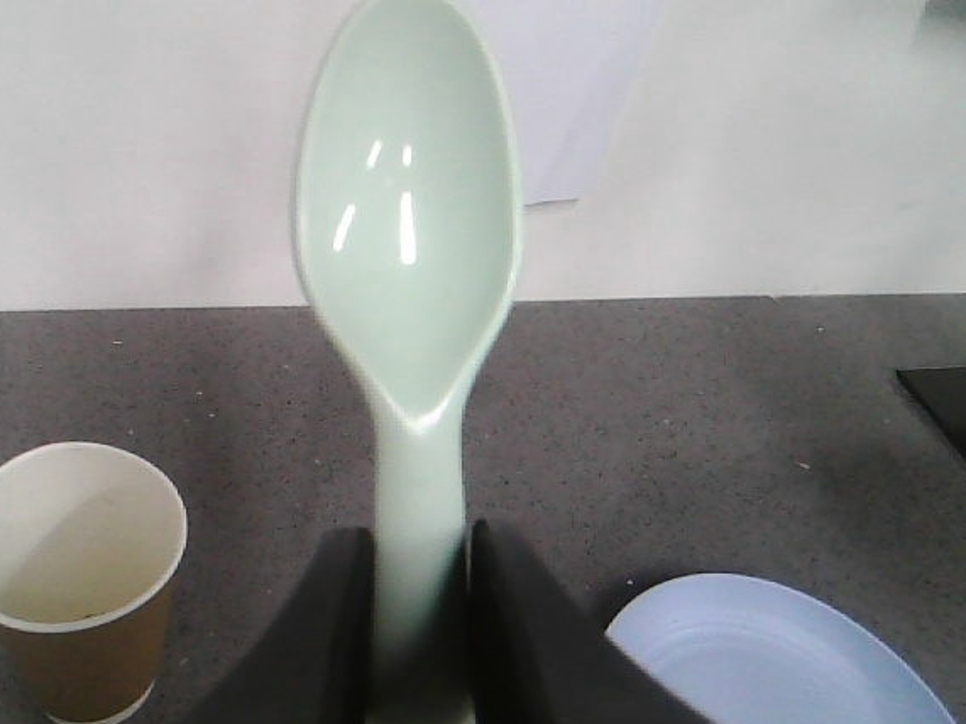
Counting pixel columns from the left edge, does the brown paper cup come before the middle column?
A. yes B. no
A
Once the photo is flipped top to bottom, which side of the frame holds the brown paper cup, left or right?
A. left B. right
A
